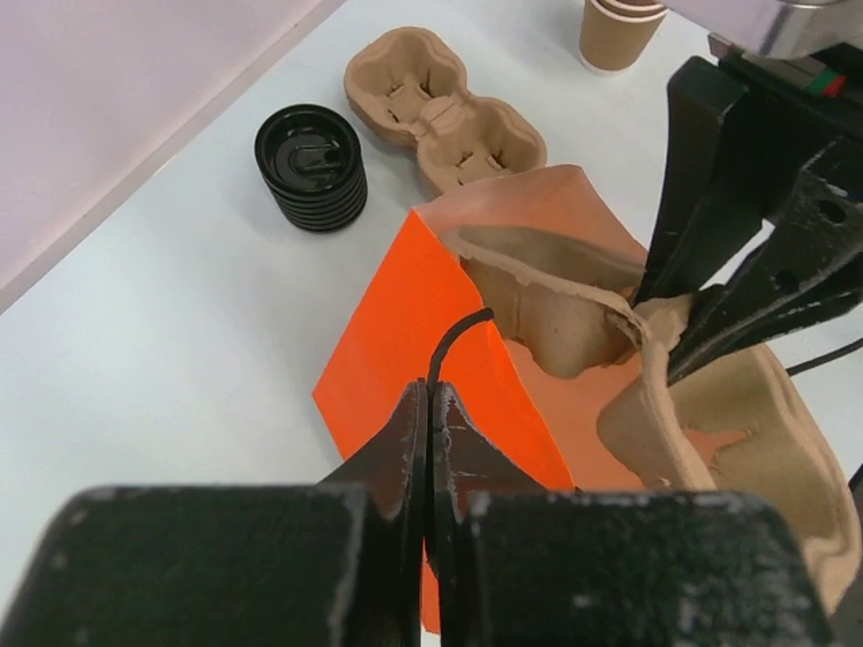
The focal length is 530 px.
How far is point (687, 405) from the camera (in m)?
0.23
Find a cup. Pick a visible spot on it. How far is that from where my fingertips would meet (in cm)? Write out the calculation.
Where the fingertips would meet: pixel (429, 390), depth ≈ 14.9 cm
Cup: pixel (615, 39), depth ≈ 50.8 cm
Ahead = object depth - fingertip depth = 50.8 - 14.9 = 35.9 cm
Right of the fingertips ≈ 17.7 cm
Down from the fingertips ≈ -29.8 cm
Straight-line distance = sqrt(ahead^2 + right^2 + down^2) = sqrt(35.9^2 + 17.7^2 + (-29.8)^2) = 49.9 cm
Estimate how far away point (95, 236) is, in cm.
53.9
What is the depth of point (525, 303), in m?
0.21
